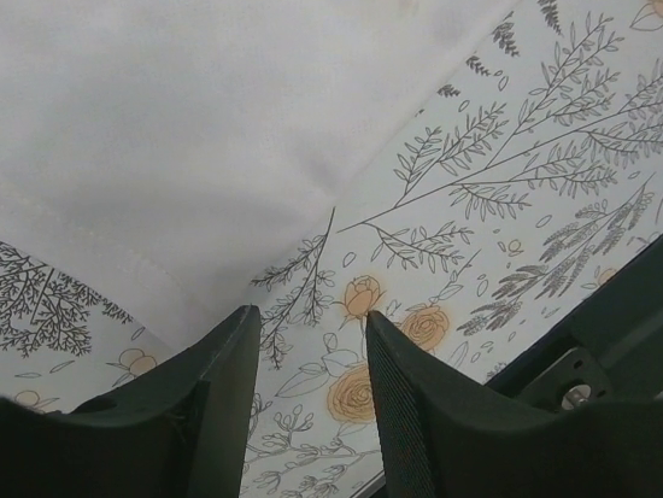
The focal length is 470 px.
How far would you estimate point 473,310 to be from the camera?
224mm

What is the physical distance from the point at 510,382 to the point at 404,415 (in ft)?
0.668

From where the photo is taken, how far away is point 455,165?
18.6 cm

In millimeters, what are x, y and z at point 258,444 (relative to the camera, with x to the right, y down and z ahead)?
(-35, 93, 222)

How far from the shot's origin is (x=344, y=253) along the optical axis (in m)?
0.188

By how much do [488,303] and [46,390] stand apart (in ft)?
0.632

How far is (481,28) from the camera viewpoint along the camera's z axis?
0.540 ft

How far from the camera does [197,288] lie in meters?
0.175

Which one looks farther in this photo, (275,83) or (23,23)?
(275,83)

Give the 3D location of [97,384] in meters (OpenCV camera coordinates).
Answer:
(-0.092, 0.053, 0.180)

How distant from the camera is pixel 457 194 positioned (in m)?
0.192

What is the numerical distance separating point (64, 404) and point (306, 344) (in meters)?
0.099

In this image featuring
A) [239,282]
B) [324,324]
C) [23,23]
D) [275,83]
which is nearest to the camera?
[23,23]

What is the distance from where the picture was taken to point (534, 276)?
22.7cm

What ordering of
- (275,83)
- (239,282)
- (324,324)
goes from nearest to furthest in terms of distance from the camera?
(275,83)
(239,282)
(324,324)

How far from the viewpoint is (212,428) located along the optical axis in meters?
0.082

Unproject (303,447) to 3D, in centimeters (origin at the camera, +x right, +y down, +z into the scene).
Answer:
(-1.4, 9.9, 23.2)

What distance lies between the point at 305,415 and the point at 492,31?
178 mm

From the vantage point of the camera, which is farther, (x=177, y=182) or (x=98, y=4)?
(x=177, y=182)

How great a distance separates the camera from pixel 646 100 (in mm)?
201

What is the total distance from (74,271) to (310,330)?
0.094m

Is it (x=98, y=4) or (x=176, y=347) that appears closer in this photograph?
(x=98, y=4)

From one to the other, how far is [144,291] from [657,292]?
0.867 feet
